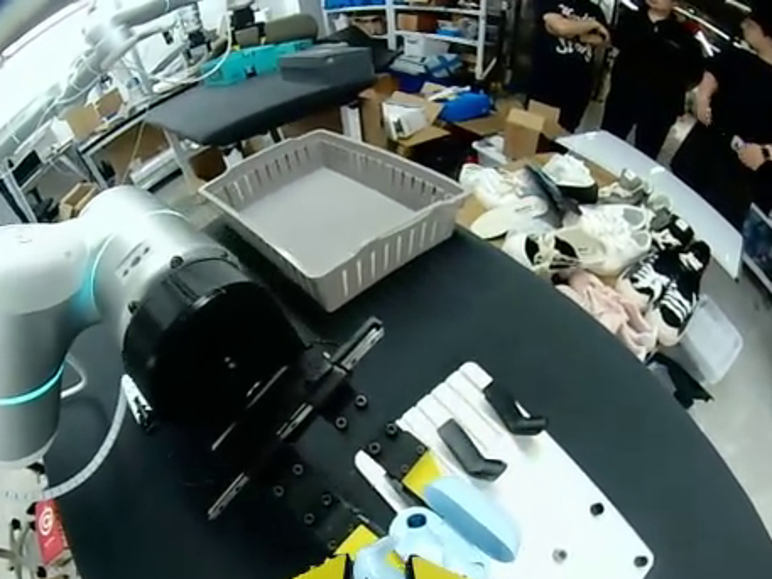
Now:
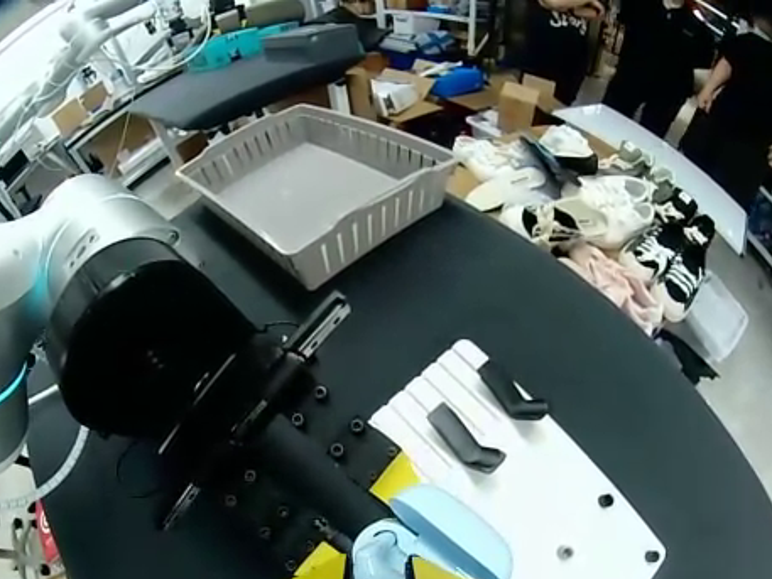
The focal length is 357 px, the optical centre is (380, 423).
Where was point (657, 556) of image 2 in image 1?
[646, 561]
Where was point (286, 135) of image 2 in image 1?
[305, 160]
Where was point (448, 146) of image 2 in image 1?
[456, 174]
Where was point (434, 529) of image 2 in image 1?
[458, 506]
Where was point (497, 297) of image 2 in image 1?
[501, 324]
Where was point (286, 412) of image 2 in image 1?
[329, 417]
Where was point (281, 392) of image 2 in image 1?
[328, 399]
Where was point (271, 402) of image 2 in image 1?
[316, 407]
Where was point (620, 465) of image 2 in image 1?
[612, 477]
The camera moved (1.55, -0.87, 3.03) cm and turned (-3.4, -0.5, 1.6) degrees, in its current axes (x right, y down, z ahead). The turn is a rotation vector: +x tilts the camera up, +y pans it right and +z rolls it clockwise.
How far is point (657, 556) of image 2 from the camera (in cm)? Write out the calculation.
Match in image 1: (646, 561)
Lens distortion: too large to triangulate
Depth by eye ≈ 23.9 cm
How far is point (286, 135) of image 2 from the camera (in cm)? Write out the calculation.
Match in image 1: (305, 160)
Lens distortion: too large to triangulate
Depth by eye ≈ 44.0 cm
